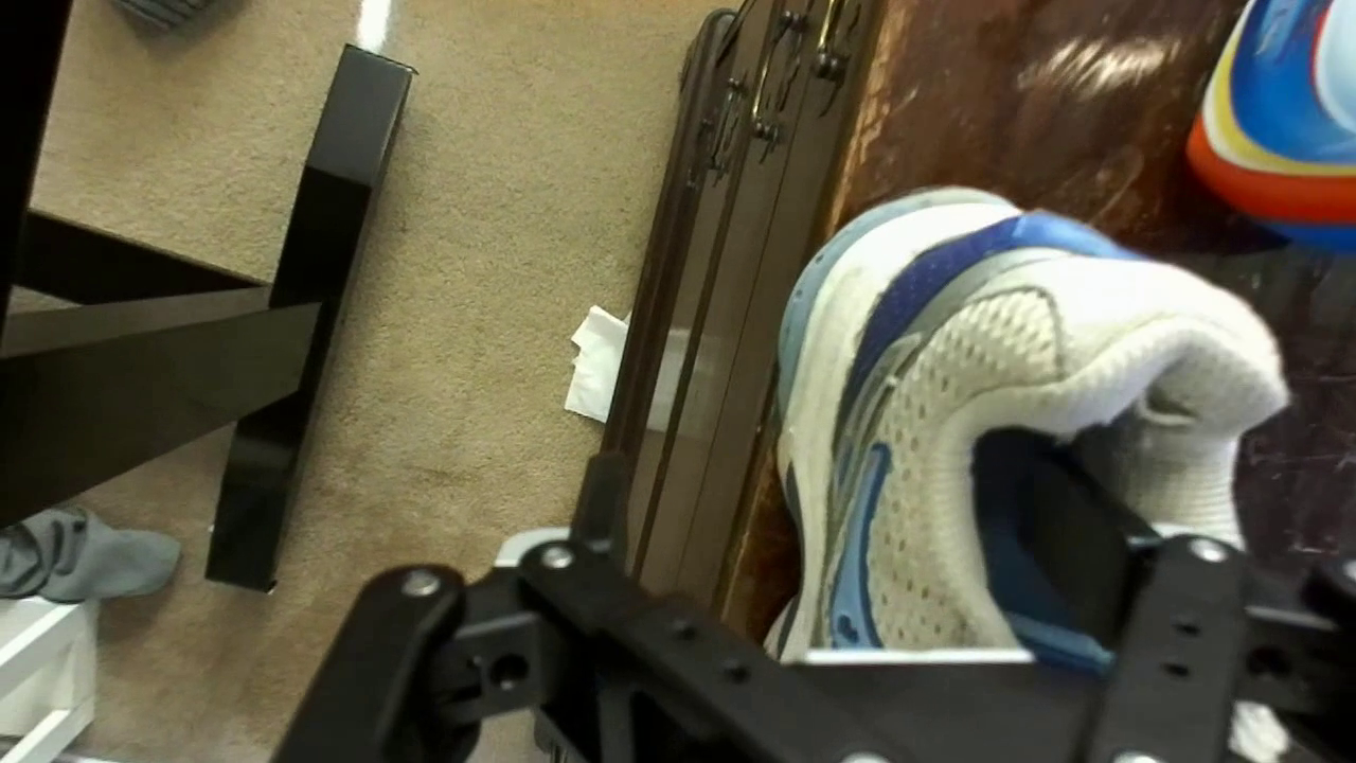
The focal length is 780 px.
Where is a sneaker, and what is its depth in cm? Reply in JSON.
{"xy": [977, 321], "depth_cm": 15.0}
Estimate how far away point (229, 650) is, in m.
1.003
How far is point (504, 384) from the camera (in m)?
0.975
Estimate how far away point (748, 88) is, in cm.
54.0
